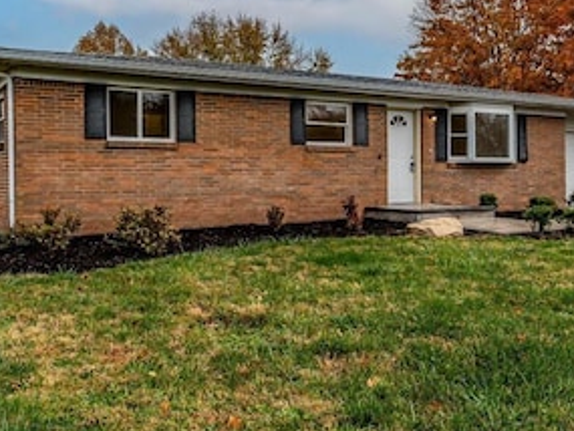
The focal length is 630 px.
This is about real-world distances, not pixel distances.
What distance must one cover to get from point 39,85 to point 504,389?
7.81 m

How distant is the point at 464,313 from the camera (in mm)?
5124

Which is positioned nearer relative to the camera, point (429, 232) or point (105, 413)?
point (105, 413)

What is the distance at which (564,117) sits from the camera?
1645 centimetres

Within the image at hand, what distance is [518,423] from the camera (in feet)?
10.3

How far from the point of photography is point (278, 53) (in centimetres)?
3133

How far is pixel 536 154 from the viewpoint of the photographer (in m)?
15.8

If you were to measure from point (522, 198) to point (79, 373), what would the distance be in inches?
537

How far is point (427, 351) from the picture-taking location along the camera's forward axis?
13.9 ft

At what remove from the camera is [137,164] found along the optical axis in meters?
9.92

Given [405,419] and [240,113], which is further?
[240,113]

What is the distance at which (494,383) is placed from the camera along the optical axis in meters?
3.68

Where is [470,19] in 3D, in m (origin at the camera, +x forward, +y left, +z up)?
(27.34, -7.86, 8.55)

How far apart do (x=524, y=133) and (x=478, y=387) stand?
43.0ft

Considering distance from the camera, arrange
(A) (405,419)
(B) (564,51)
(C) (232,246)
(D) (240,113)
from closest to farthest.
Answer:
1. (A) (405,419)
2. (C) (232,246)
3. (D) (240,113)
4. (B) (564,51)

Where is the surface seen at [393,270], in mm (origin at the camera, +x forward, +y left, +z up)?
(6818, -1109, -566)

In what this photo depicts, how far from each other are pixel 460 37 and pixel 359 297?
23.7 m

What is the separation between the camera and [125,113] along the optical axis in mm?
9847

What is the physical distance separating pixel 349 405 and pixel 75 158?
722 centimetres

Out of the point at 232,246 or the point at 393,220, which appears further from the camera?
the point at 393,220

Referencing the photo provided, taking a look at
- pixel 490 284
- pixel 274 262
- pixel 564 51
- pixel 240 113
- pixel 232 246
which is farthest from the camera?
pixel 564 51

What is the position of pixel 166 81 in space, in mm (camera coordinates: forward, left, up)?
(10114, 2008, 2225)

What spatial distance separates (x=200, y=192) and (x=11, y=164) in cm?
310
